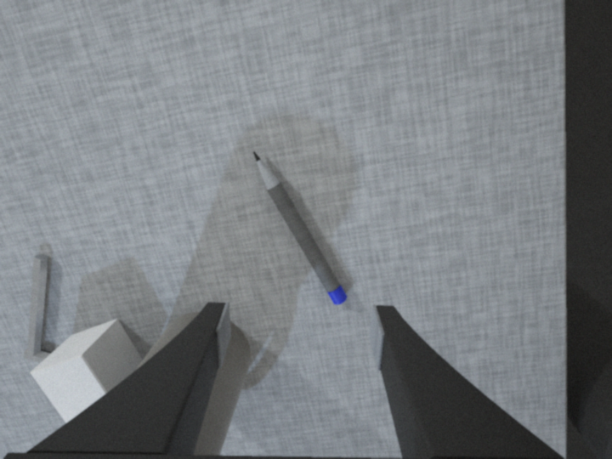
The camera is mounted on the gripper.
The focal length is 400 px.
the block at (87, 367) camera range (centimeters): 25.4
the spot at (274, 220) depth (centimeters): 26.0
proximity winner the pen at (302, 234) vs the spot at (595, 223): pen at (302, 234)
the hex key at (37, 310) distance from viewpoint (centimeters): 28.7
